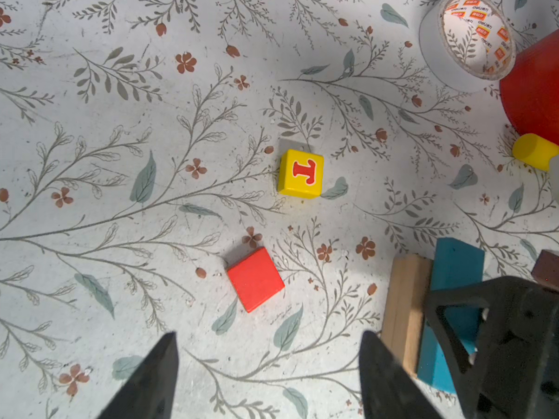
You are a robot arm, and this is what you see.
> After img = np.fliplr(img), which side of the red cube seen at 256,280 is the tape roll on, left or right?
left
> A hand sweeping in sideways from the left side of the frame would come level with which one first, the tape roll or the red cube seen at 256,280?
the red cube
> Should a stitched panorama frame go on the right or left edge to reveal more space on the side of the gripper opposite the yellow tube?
left
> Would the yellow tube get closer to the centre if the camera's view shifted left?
no
